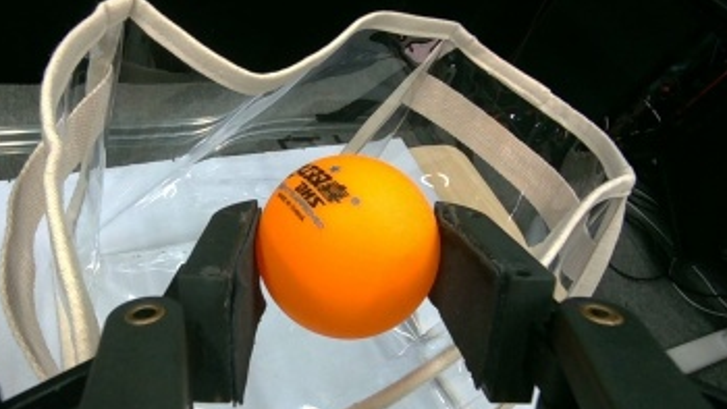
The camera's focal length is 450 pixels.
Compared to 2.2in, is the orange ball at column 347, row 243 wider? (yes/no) No.
